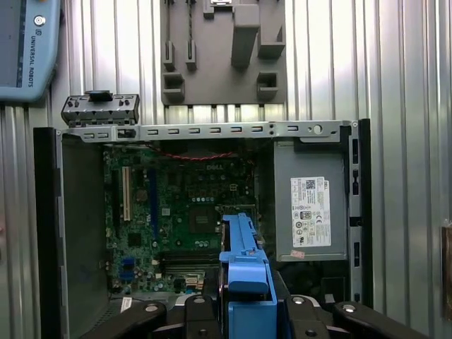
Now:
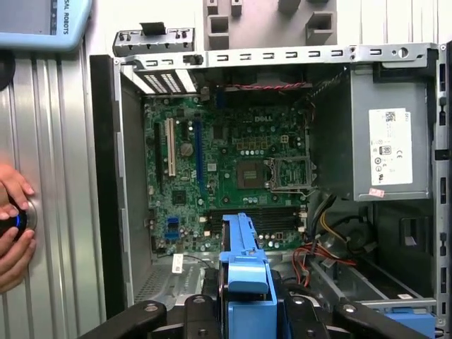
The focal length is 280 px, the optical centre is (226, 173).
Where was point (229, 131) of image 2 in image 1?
[182, 178]
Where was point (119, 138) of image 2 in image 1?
[60, 202]
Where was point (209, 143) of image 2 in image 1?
[163, 189]
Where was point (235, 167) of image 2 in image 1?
[187, 212]
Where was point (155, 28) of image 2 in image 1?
[101, 97]
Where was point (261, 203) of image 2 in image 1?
[212, 246]
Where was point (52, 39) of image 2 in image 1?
[17, 91]
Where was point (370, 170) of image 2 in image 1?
[291, 233]
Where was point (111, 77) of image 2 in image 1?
[53, 146]
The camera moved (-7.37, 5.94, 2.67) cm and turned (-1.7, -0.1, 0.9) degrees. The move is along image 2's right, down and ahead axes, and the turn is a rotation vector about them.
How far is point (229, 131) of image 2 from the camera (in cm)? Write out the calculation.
In image 1: (182, 178)
Lens distortion: small
Without the rotation = (182, 178) rotated by (1.7, 0.1, -0.9) degrees = (183, 170)
Disparity in x = 183 - 229 = -46 px
Pixels from centre = 183 - 226 = -43 px
Depth = (focal length * move right - pixels from centre * move ahead) / disparity = (280 * (-7.37) - (-43) * 2.67) / (-46) = (-2063.6 - (-114.81)) / (-46) = -1948.79 / (-46) = 42.4 cm
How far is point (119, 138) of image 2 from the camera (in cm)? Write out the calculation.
In image 1: (60, 202)
Lens distortion: small
Without the rotation = (60, 202) rotated by (1.7, 0.1, -0.9) degrees = (62, 196)
Disparity in y = 196 - 138 = 58 px
Pixels from centre = 196 - 173 = 23 px
Depth = (focal length * move down - pixels from centre * move ahead) / disparity = (280 * 5.94 - 23 * 2.67) / 58 = (1663.2 - 61.41) / 58 = 1601.79 / 58 = 27.6 cm
